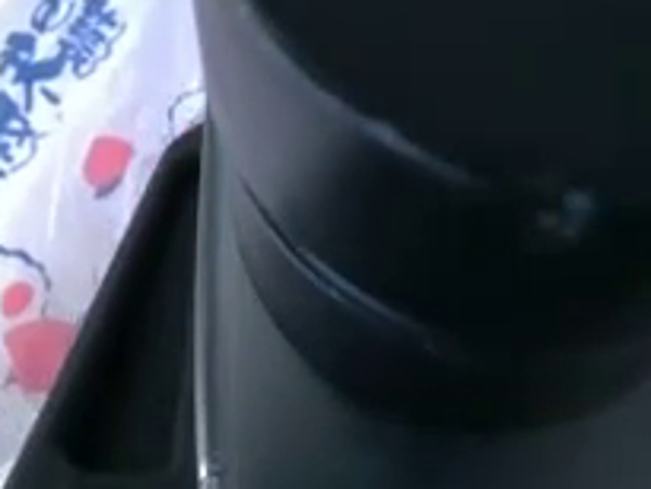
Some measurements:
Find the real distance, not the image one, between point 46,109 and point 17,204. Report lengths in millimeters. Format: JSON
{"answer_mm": 46}
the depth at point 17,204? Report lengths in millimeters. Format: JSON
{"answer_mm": 472}
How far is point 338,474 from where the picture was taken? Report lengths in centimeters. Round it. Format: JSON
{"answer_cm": 7}
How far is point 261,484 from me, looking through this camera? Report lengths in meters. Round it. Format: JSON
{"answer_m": 0.07}
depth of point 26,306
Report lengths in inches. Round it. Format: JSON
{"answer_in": 18}
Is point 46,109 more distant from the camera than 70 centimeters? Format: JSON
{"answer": false}
